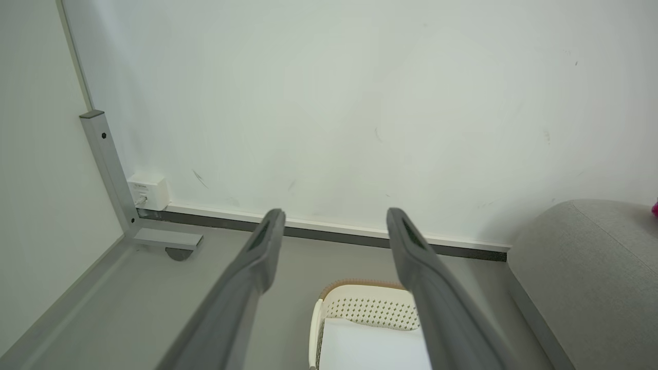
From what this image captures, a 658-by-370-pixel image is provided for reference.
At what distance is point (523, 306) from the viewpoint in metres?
0.62

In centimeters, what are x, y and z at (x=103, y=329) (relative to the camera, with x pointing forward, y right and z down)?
(49.5, -47.0, 27.7)

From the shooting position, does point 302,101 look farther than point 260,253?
Yes

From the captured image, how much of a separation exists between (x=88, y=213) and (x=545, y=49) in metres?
1.02

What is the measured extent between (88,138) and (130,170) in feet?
0.81

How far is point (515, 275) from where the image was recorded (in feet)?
2.08

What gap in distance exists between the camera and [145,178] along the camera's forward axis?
0.68m

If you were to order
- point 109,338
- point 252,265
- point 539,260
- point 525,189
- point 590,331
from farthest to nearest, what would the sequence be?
1. point 525,189
2. point 539,260
3. point 109,338
4. point 590,331
5. point 252,265

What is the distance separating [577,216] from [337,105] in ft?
1.91

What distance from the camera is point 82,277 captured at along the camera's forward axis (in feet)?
1.65

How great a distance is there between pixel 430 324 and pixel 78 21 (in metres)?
0.84

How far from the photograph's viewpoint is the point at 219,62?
54.7 cm

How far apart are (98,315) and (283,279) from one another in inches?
16.04

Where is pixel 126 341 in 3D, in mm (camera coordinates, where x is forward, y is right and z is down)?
(484, -411, 293)

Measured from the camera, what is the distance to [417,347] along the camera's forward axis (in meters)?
0.50

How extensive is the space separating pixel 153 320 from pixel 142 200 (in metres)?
0.34

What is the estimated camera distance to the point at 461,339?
55mm

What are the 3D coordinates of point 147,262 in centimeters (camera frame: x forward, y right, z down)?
(64.8, -48.1, 17.4)

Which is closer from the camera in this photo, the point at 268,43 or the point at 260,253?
the point at 260,253

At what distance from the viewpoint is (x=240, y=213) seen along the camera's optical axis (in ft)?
2.50

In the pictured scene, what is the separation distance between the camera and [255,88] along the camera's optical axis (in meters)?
0.57

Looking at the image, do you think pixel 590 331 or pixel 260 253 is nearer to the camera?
pixel 260 253

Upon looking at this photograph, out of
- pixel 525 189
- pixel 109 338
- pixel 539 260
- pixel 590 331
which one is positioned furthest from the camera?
pixel 525 189
